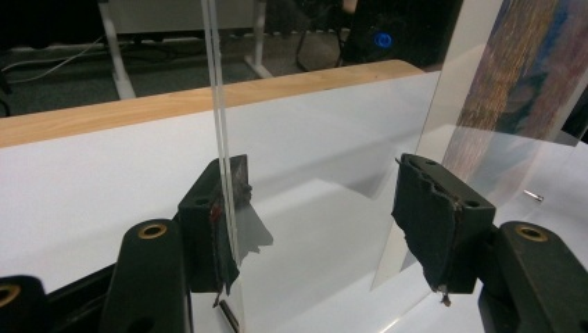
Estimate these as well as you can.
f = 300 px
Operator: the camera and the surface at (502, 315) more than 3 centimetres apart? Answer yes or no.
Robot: Yes
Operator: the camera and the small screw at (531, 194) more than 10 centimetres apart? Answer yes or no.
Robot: Yes
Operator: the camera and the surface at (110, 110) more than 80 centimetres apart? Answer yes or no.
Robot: No
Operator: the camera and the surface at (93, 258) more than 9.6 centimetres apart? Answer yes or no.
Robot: Yes
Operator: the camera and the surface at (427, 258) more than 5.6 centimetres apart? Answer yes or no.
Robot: Yes
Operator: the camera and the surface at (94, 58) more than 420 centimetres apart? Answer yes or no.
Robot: No
